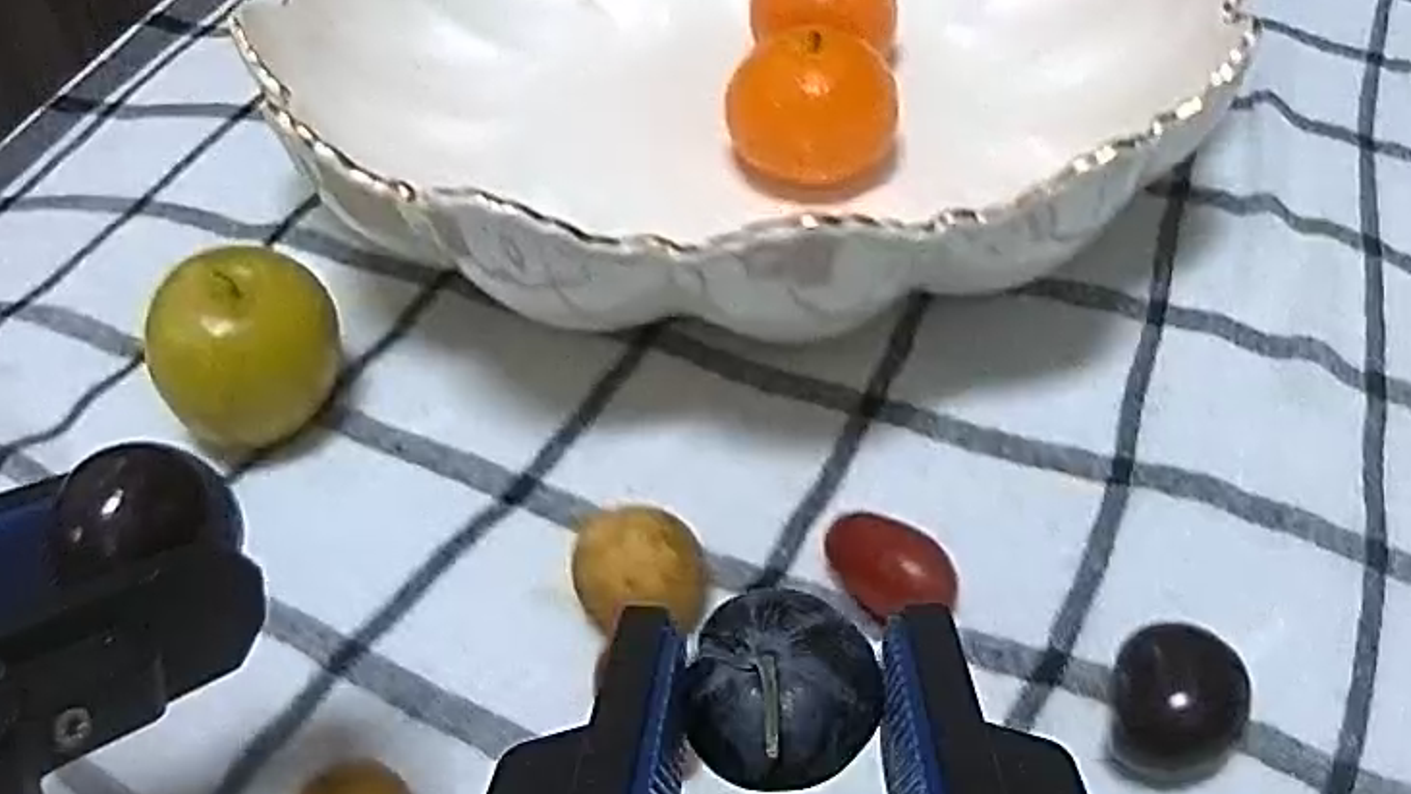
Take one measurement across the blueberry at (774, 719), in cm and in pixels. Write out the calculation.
Physical size ≈ 2.1 cm
Opposite edges: (752, 787), (815, 597)
Size in the image = sqrt((815 - 752)^2 + (787 - 597)^2) = 200 px
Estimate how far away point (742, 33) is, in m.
0.384
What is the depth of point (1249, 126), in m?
0.342
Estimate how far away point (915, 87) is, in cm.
35.8
